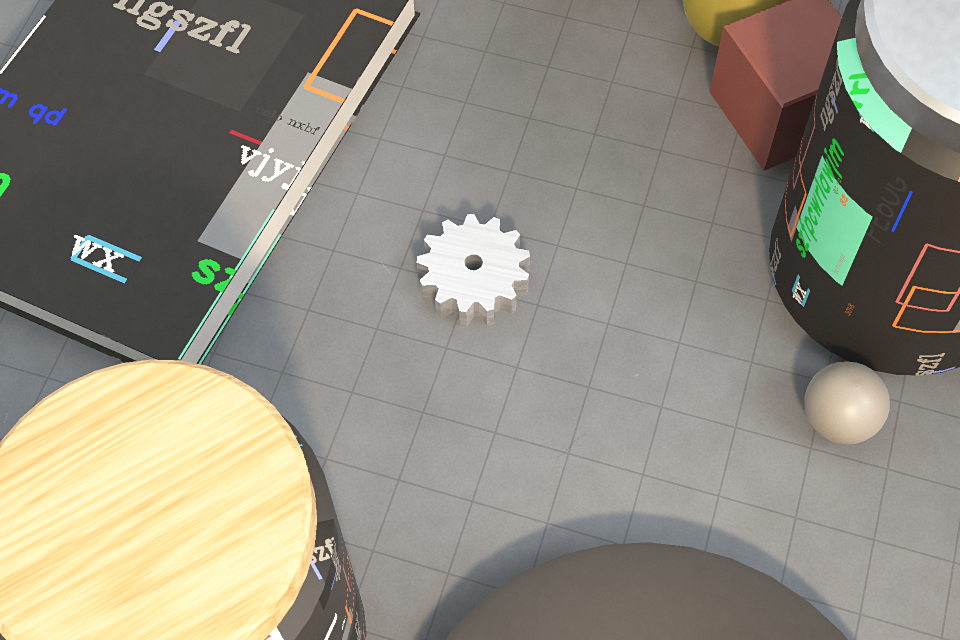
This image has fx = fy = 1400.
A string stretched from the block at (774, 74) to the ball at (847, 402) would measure 12 centimeters.
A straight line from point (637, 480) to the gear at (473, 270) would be 9 centimeters long.
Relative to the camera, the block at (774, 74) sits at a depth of 49 centimeters.
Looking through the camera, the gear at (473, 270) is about 49 centimeters away.
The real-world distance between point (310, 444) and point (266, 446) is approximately 13 centimeters.
